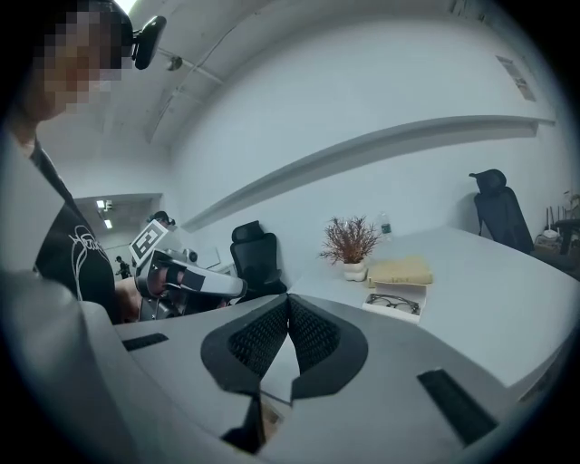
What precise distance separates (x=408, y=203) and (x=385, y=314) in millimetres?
860

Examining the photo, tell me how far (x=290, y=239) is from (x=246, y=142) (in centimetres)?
98.0

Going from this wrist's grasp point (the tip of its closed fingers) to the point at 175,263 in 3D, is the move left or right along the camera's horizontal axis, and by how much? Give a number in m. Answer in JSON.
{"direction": "left", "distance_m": 0.150}

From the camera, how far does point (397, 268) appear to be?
40.4 centimetres

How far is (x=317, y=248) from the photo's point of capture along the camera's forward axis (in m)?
1.13

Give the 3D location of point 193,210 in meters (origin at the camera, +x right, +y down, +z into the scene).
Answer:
(-1.317, -0.246, 1.647)

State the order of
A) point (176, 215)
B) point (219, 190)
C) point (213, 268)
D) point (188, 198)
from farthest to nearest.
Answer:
point (176, 215) → point (188, 198) → point (213, 268) → point (219, 190)

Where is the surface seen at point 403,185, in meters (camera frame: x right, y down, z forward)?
(0.794, -0.301, 0.765)

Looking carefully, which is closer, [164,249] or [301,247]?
[164,249]

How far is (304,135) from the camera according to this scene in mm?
880

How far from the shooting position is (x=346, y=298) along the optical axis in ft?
1.39

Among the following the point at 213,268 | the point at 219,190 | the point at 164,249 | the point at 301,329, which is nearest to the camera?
the point at 301,329

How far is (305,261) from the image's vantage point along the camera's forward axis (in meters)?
1.20

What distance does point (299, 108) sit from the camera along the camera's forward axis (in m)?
0.85

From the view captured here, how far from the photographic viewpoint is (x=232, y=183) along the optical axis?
124.6 centimetres

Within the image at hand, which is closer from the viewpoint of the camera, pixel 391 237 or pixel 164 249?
pixel 164 249

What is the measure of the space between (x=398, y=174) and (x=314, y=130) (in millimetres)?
672

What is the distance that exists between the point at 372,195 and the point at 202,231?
2.14m

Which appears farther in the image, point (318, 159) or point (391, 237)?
point (318, 159)

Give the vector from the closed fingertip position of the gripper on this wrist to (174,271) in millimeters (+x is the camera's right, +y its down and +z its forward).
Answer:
(-150, 6, 44)

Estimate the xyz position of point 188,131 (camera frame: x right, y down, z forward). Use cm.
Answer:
(-152.2, -146.7, 153.3)

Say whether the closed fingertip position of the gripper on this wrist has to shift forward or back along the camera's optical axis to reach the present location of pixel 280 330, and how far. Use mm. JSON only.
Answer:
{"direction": "back", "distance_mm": 22}

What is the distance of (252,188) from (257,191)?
0.203ft

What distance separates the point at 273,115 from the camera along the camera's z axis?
95.3 centimetres

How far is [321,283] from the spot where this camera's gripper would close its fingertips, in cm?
54.5

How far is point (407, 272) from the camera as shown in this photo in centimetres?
35.8

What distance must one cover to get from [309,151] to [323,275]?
81.4 cm
